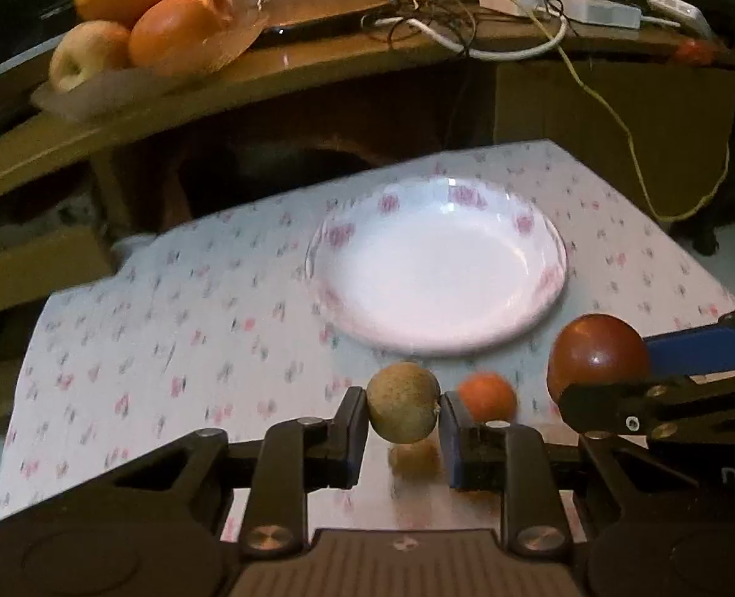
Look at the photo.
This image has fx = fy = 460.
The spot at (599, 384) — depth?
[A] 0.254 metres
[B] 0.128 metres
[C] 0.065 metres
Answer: B
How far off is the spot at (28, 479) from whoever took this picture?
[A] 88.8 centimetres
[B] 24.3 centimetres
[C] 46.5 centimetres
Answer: B
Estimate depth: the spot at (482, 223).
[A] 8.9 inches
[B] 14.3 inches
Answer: B
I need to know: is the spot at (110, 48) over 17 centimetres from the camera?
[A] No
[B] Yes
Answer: B
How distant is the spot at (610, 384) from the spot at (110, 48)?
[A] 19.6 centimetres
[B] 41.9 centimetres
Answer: B
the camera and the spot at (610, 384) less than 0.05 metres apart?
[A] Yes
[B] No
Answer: B
